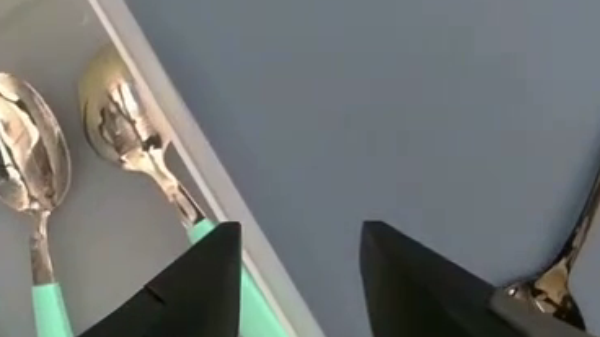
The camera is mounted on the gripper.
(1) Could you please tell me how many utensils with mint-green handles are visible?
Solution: There are two utensils with mint-green handles.
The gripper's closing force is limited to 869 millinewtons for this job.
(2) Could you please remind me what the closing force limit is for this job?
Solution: The closing force limit is 869 millinewtons.
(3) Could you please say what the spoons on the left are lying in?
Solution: In a pale tray
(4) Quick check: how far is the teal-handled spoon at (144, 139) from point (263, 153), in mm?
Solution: 47
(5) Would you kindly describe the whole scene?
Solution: Two shiny spoons with mint-green handles lie in a pale tray on the left, beside its raised edge. A plain blue-grey surface fills most of the right side, with a shiny metallic utensil partly visible at the far right. The dark gripper fingers reach in from the bottom of the view.
